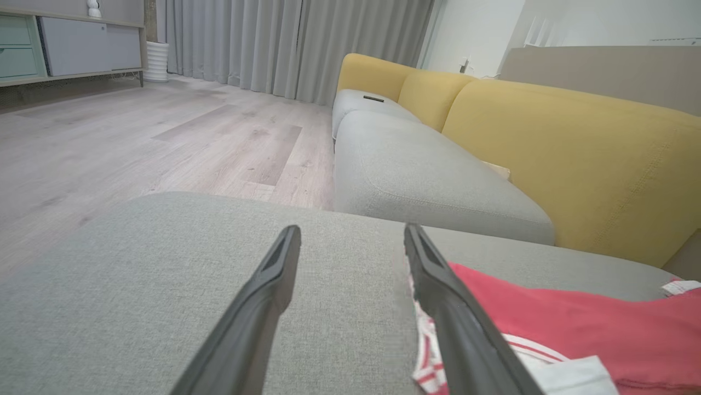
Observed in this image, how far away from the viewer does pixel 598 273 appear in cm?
41.2

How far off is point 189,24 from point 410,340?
13.378 feet

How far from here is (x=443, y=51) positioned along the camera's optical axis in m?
2.575

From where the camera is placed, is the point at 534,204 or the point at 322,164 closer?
the point at 534,204

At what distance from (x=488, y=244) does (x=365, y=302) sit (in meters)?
0.272

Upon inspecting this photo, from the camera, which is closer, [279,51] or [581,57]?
[581,57]

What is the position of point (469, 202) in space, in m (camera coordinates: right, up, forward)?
(0.293, 0.016, 0.660)

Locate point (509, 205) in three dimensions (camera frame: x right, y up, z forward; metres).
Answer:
(0.414, 0.010, 0.693)

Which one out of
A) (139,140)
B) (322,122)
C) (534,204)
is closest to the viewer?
(534,204)

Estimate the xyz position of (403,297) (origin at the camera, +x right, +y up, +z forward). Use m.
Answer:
(0.054, -0.089, 0.270)

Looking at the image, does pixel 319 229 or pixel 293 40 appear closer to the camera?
pixel 319 229

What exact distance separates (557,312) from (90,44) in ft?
8.812

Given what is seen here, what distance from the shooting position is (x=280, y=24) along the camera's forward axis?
3085 millimetres

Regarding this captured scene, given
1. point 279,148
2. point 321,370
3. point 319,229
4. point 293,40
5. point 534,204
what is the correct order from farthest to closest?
point 293,40, point 279,148, point 534,204, point 319,229, point 321,370

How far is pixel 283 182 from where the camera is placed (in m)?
1.294

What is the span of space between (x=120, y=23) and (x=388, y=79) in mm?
2204

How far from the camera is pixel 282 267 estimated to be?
0.081 meters

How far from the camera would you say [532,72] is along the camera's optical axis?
138.2 cm

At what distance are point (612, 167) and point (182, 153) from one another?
5.415 feet

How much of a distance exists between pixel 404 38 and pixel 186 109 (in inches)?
104.35

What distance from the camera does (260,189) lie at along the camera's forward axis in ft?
3.893

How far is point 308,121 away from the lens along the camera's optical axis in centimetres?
253.8

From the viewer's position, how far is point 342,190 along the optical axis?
2.734 ft
